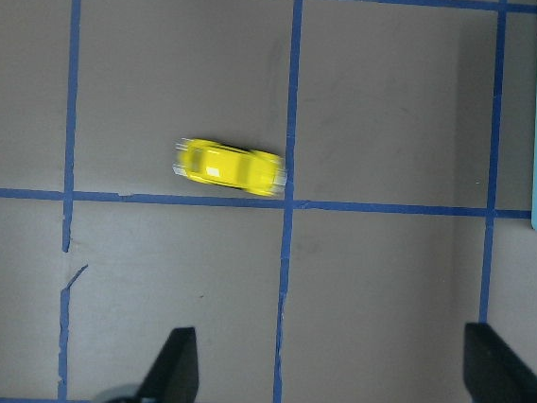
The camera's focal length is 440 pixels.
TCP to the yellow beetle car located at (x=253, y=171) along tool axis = 32.4 centimeters
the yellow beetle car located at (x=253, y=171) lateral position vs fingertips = left 5.8 centimeters
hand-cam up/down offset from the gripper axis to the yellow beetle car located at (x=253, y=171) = up 2.7 centimeters
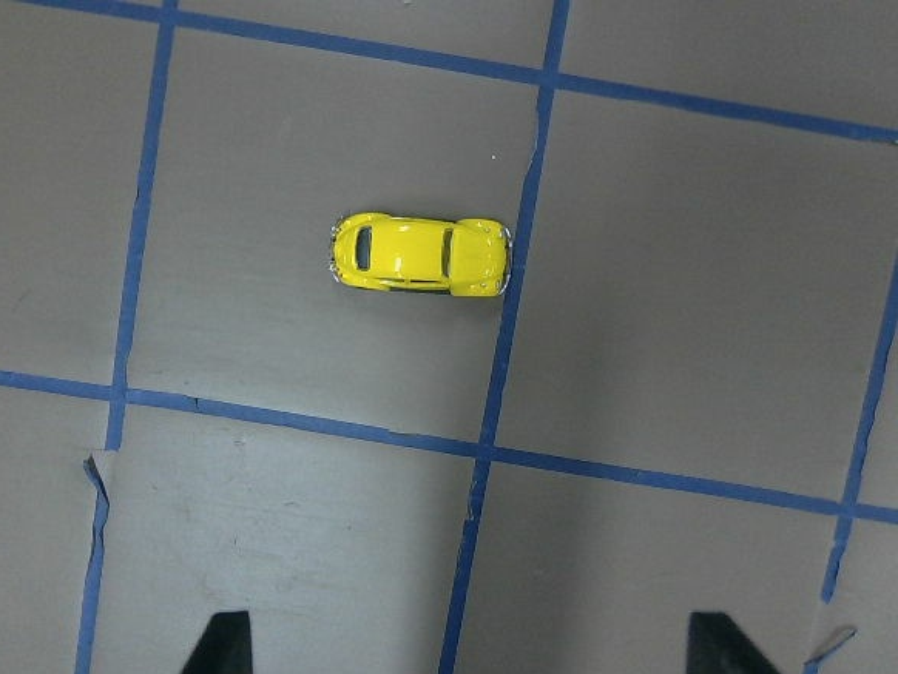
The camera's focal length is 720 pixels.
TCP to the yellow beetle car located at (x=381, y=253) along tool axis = 27.7 centimeters
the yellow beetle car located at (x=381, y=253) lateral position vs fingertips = left 3.0 centimeters
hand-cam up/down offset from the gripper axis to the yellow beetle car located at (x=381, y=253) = up 9.8 centimeters
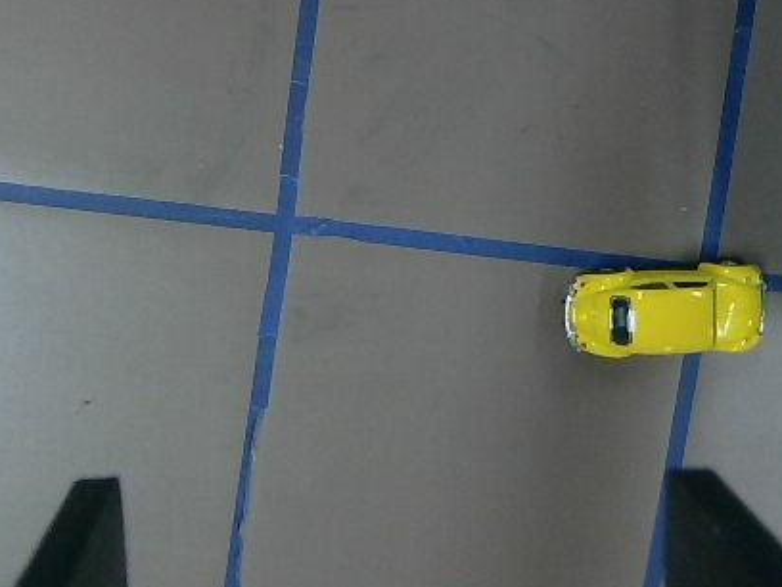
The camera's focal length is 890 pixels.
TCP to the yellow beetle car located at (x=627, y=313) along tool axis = 30.1 centimeters
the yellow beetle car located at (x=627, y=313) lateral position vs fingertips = right 14.6 centimeters
